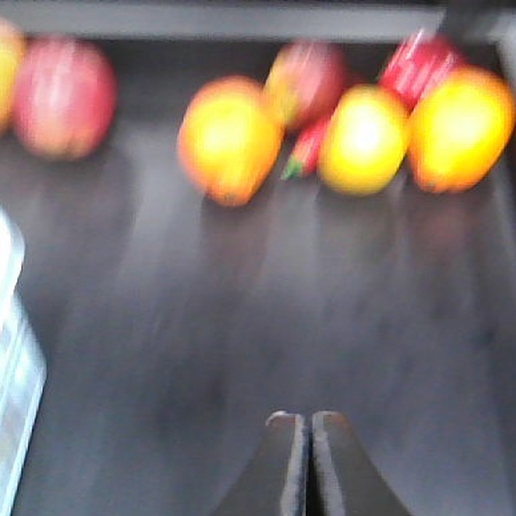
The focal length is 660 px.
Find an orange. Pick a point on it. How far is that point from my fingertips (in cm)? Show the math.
Where the fingertips would meet: pixel (310, 463), depth ≈ 12.0 cm
Orange: pixel (232, 133), depth ≈ 58.0 cm
Forward = object depth − fingertip depth = 58.0 − 12.0 = 46.0 cm
Right of the fingertips ≈ -6.9 cm
Down from the fingertips ≈ -17.5 cm
Straight-line distance = √(forward² + right² + down²) = √(46.0² + (-6.9)² + (-17.5)²) = 49.7 cm
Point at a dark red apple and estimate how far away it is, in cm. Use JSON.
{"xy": [65, 87], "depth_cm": 61.9}
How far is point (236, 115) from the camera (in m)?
0.586
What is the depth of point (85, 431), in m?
0.483
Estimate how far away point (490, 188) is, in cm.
64.6
